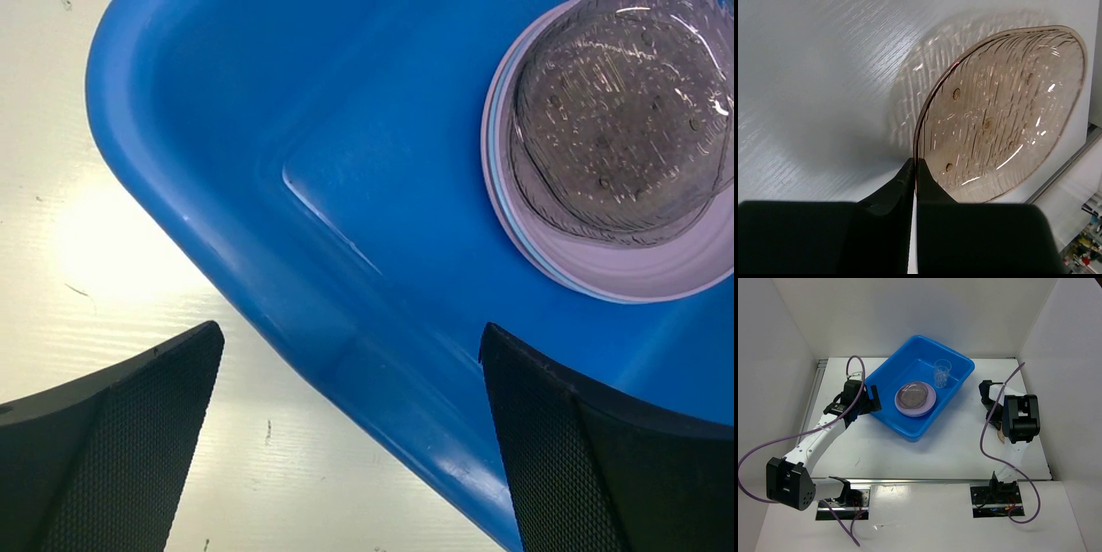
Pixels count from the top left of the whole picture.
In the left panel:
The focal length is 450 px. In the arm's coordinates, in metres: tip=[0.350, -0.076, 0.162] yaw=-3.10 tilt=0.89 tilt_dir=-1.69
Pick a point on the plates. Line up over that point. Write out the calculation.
Plates: at (701, 255)
Where the gripper would land: (345, 327)
Offset right in the picture: about 0.252 m
Offset up in the picture: about 0.033 m
Picture right, in the arm's axes = (cos(yaw), sin(yaw)) = (cos(-3.10), sin(-3.10)) = (-0.999, -0.042)
Picture up, in the arm's axes = (-sin(yaw), cos(yaw)) = (0.042, -0.999)
Move = offset right * picture right + offset up * picture up = 0.252 * (-0.999, -0.042) + 0.033 * (0.042, -0.999) = (-0.250, -0.044) m
Goal = tip + move = (0.350, -0.076) + (-0.250, -0.044) = (0.100, -0.120) m
Length of the move = sqrt((-0.250)^2 + (-0.044)^2) = 0.254 m
Already lined up (within 0.02 m)? 0.254 >= 0.02, so no
